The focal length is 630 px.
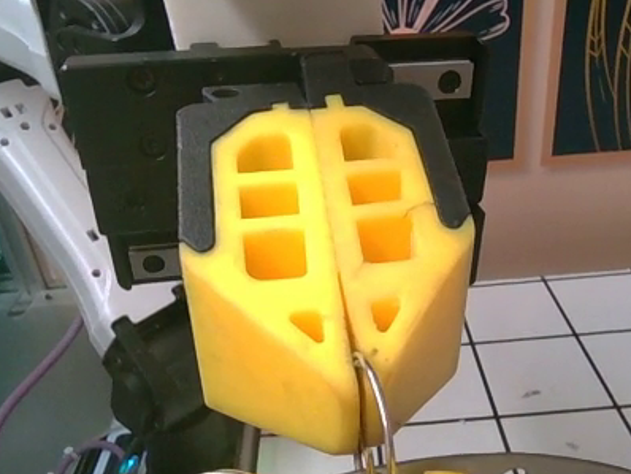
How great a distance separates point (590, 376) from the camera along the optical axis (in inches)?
21.19

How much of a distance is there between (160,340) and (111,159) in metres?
0.283

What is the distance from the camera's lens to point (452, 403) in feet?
1.732

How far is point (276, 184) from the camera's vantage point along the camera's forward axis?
11.3 centimetres

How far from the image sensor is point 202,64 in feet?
0.461

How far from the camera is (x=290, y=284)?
0.099m

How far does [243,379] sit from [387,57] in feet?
0.307

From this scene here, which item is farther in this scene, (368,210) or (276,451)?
(276,451)

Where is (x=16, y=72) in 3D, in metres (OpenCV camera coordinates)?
(-0.204, -0.112, 0.439)

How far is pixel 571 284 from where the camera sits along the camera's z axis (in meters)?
0.668

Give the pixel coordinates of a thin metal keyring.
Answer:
(373, 400)

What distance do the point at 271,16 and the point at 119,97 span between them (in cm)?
4.1

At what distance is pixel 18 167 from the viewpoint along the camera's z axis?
0.421 m

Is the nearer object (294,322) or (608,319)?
(294,322)

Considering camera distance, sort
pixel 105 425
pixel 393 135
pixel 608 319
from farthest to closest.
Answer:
pixel 608 319
pixel 105 425
pixel 393 135

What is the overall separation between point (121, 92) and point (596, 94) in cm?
64.5

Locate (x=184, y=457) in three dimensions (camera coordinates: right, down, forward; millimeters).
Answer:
(-94, 159, 444)

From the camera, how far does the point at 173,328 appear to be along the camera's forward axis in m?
0.419
